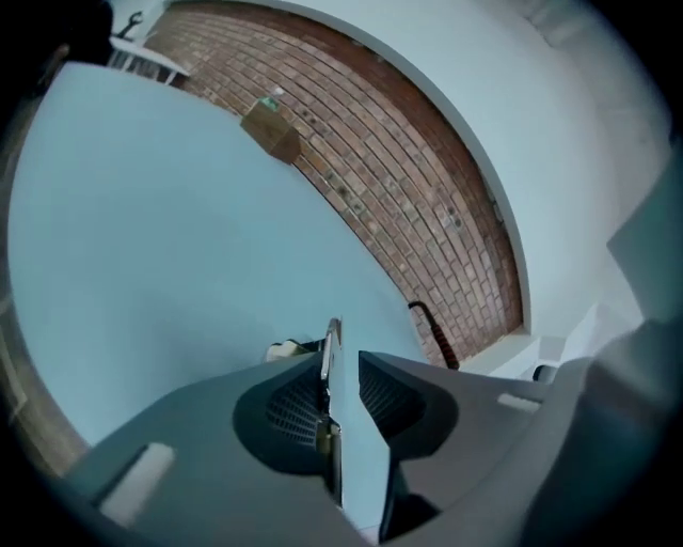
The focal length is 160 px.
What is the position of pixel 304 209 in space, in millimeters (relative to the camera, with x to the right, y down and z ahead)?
(-91, -155, 370)

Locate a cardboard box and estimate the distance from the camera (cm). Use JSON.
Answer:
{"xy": [272, 130], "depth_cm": 38.0}

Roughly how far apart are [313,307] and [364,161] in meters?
0.692

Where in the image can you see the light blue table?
(160, 235)

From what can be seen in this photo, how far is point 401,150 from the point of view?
22.58 inches

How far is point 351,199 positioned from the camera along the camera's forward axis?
684 mm

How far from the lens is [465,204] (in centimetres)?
62.5

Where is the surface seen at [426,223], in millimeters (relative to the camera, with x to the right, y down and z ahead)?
(396, -234, 689)

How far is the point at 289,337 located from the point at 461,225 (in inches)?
34.60

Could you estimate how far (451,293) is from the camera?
0.809m

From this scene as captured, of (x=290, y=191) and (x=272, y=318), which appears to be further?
(x=290, y=191)

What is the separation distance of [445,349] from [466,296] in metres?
0.545

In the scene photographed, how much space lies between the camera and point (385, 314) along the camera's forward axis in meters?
0.392

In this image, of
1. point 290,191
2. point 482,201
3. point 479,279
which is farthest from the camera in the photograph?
point 479,279

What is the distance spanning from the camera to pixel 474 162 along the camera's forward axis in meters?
0.530

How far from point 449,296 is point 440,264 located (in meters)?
0.219

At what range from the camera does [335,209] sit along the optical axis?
2.324 feet

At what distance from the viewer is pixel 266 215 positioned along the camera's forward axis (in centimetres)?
21.5

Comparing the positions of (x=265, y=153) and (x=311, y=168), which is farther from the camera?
(x=311, y=168)
